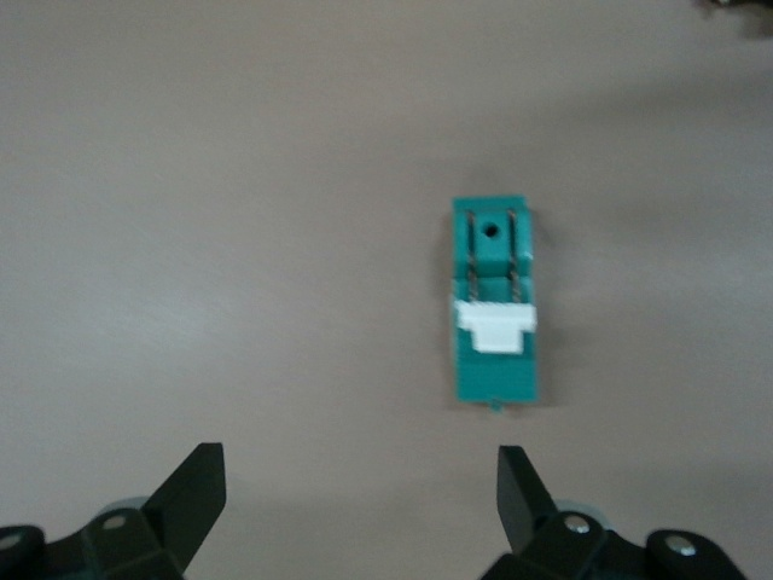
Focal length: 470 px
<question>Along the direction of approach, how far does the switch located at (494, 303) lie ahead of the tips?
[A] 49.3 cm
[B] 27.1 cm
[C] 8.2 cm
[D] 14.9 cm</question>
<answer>C</answer>
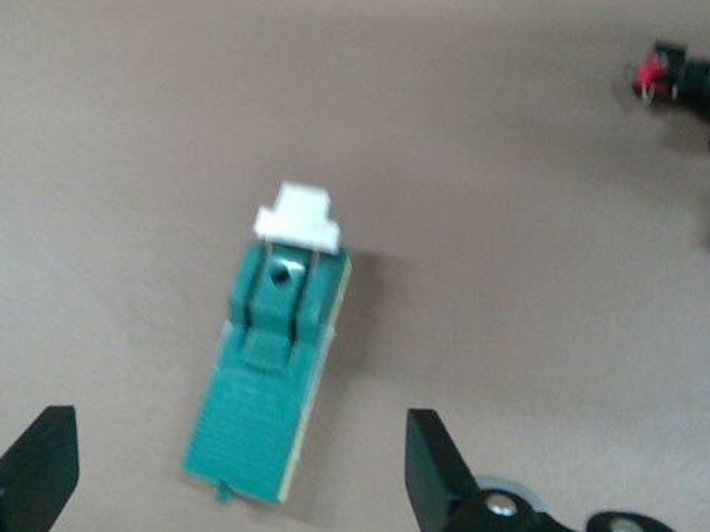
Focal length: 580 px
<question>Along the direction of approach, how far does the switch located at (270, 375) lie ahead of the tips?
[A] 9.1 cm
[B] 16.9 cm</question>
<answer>A</answer>
